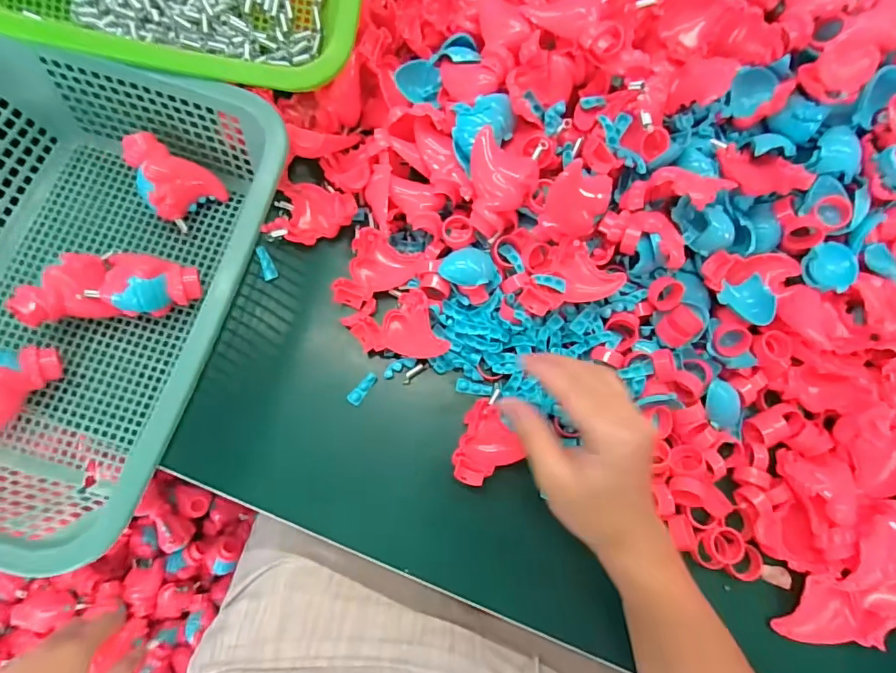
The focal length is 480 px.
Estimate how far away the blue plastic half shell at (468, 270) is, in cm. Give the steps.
Edges: (437, 269), (497, 269)
Actual span ≈ 4.9 cm
Apparent span = 497 - 437 = 60 px
Depth = focal length × actual span / apparent span = 480 × 4.9 / 60 = 39.2 cm
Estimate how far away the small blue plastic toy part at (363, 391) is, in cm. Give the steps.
Edges: (373, 372), (350, 404)
Actual span ≈ 3.2 cm
Apparent span = √((373 - 350)² + (404 - 372)²) = 39 px
Depth = focal length × actual span / apparent span = 480 × 3.2 / 39 = 39.4 cm
